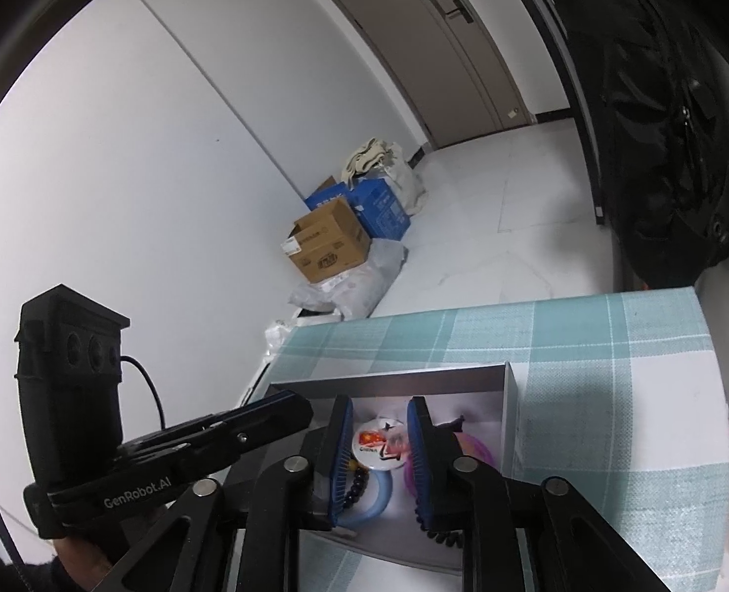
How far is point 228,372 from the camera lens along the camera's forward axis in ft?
3.230

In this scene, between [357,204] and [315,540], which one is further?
[357,204]

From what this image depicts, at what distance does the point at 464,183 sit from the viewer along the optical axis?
4.898 feet

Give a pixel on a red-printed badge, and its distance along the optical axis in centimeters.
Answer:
(379,445), 18.7 centimeters

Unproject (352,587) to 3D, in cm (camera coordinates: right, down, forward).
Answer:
(-1.1, 17.9, 12.3)

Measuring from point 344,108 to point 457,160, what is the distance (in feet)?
2.576

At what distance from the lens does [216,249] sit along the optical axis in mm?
996

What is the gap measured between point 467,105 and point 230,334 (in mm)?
2144

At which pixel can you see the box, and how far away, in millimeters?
(397, 378), 164 millimeters

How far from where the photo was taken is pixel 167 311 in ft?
2.774

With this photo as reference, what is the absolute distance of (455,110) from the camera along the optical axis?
1.920 metres

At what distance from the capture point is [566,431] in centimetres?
13.3

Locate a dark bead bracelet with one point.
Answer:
(360, 482)

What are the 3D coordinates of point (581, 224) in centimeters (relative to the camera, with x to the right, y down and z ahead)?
(70.9, -25.7, 80.4)

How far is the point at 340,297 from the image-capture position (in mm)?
1044

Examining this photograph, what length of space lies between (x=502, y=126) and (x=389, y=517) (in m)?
2.414

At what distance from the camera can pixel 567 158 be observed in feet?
3.763

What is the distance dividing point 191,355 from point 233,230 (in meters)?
0.475

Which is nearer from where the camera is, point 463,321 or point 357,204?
point 463,321

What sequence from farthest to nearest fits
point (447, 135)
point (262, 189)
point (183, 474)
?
point (447, 135) > point (262, 189) > point (183, 474)
